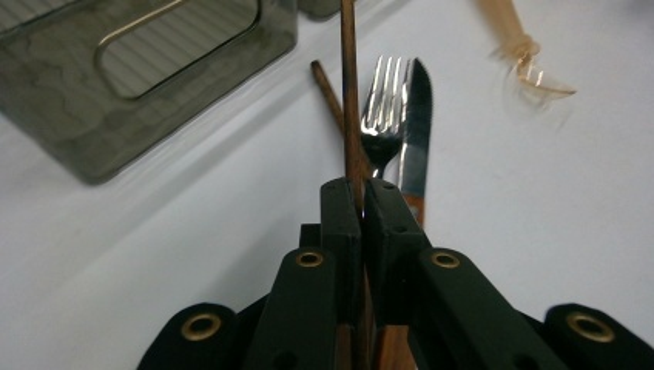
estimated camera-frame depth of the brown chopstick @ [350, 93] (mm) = 123
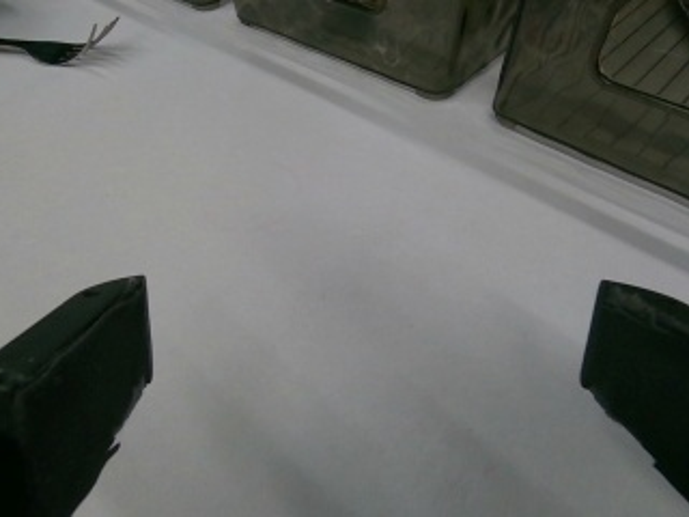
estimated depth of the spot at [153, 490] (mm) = 115
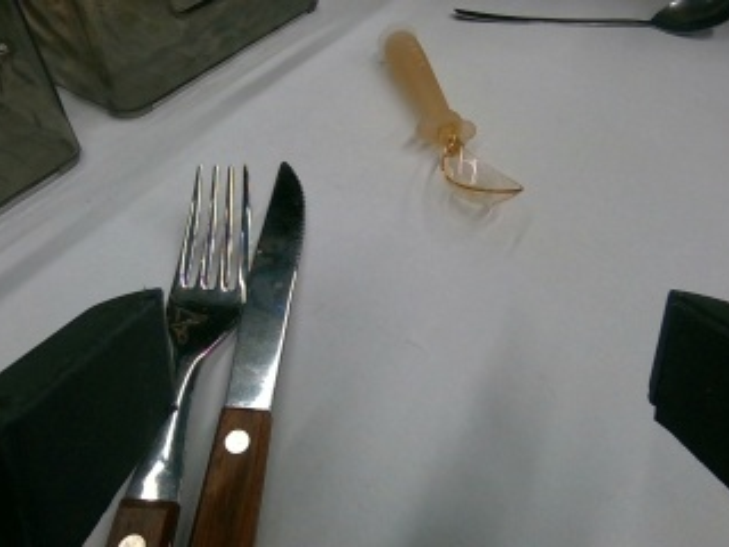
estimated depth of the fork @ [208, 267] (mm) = 162
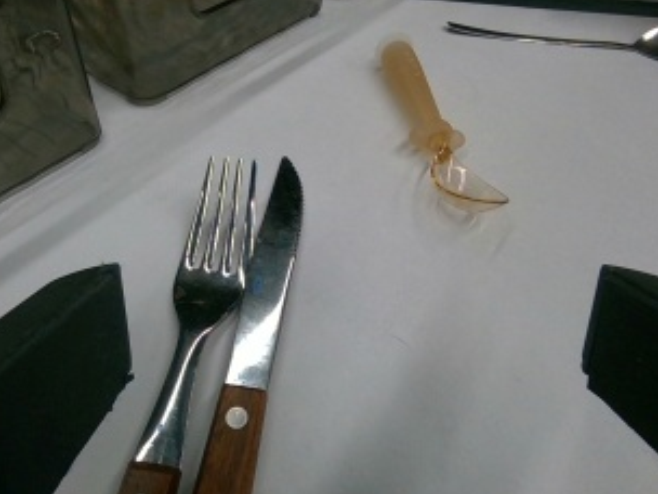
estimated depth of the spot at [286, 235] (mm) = 174
